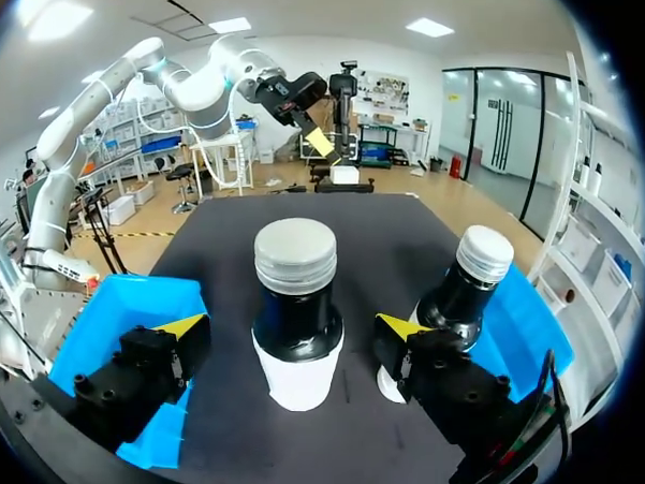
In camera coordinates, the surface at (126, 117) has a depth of 2.52 metres.
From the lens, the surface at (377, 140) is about 3.89 metres away.
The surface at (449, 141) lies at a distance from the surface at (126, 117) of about 6.44 metres.
